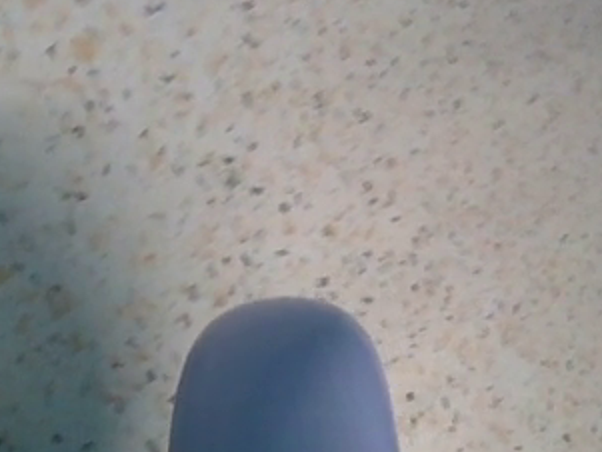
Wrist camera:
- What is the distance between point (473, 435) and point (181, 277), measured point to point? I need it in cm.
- 9.5 centimeters
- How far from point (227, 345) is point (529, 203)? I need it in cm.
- 18.9 centimeters
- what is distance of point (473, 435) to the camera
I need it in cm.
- 18.8 centimeters
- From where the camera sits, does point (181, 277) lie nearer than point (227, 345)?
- no
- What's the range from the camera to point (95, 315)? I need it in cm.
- 11.6 centimeters
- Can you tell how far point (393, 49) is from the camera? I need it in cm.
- 19.6 centimeters
